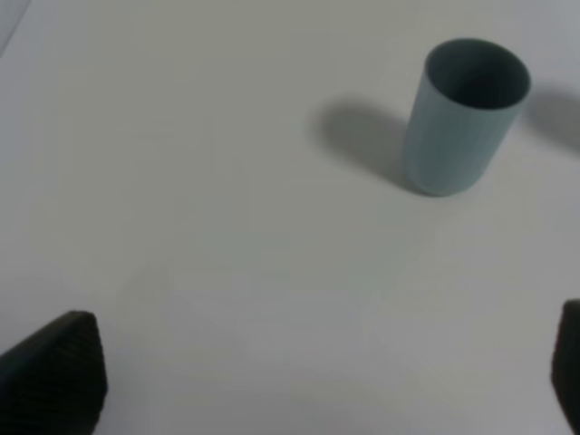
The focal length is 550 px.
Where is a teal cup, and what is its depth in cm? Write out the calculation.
Pixel: (474, 88)
Opposite edges: (437, 195), (488, 42)
Apparent span = √((488 − 437)² + (195 − 42)²) = 161 px
Real span ≈ 10.2 cm
Depth = focal length × real span / apparent span = 550 × 10.2 / 161 = 34.8 cm
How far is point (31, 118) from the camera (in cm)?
41.4
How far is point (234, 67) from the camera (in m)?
0.458
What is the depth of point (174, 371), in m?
0.297
